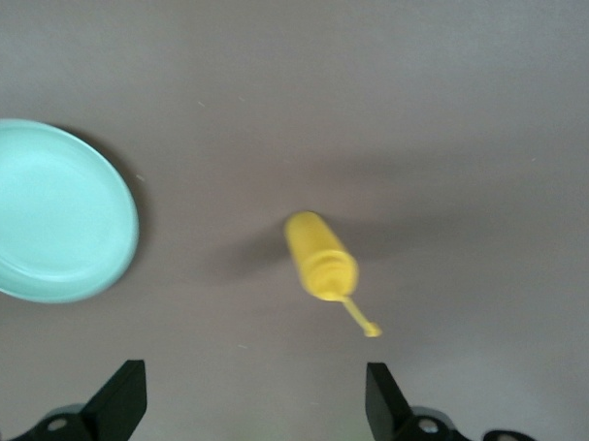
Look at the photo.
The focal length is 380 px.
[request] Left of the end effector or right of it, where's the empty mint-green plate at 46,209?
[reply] The answer is left.
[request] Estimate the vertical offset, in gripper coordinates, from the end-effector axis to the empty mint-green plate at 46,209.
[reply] Move the gripper 5.8 cm up.
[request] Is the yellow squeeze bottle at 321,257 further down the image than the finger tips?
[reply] No.
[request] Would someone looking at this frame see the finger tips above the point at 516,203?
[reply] No.
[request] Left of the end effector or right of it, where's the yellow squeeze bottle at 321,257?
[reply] The answer is right.
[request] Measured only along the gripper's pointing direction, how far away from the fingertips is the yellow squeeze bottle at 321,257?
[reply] 17.1 cm or so.
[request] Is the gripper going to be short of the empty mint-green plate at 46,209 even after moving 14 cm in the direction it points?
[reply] Yes.
